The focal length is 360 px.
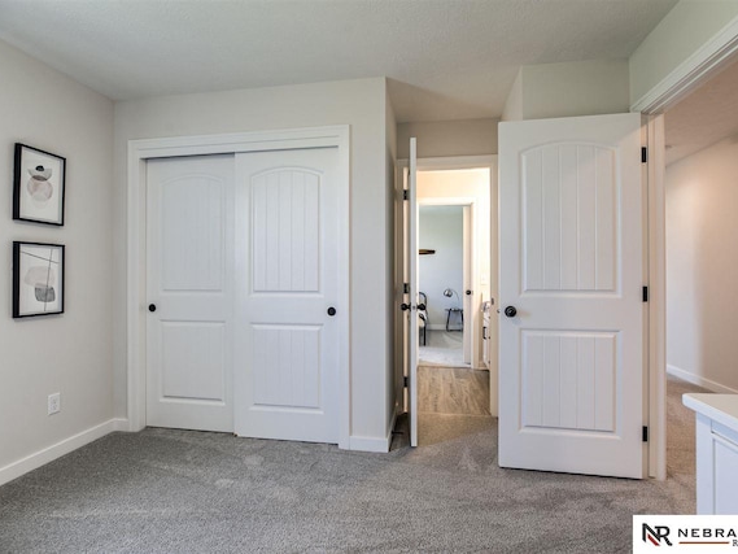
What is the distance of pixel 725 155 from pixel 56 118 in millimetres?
5277

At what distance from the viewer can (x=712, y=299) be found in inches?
137

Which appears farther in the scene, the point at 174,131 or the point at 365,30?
the point at 174,131

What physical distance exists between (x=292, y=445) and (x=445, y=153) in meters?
2.46

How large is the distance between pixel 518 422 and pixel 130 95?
328 cm

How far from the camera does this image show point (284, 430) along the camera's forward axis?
7.98ft

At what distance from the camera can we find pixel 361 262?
2289 mm

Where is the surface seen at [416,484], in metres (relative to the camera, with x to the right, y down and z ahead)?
(0.25, 1.09, 1.89)

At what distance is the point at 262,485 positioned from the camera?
1.88 metres

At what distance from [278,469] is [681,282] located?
443 centimetres

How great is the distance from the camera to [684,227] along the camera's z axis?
3.87 metres

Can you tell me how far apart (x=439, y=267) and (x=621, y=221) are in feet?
17.8

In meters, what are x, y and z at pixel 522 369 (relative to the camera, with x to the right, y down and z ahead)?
(0.87, 0.52, 2.06)

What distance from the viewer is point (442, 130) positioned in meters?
2.96

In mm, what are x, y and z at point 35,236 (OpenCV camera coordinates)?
(-1910, -230, 2055)

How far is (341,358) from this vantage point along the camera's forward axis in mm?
2315

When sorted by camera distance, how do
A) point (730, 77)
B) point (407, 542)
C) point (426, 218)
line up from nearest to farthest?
point (407, 542) → point (730, 77) → point (426, 218)

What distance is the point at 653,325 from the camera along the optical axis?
1956mm

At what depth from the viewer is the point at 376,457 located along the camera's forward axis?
219cm

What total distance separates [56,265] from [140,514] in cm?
152

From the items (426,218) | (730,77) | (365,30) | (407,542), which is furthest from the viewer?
(426,218)

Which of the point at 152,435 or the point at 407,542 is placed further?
the point at 152,435

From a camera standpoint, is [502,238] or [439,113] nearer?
[502,238]
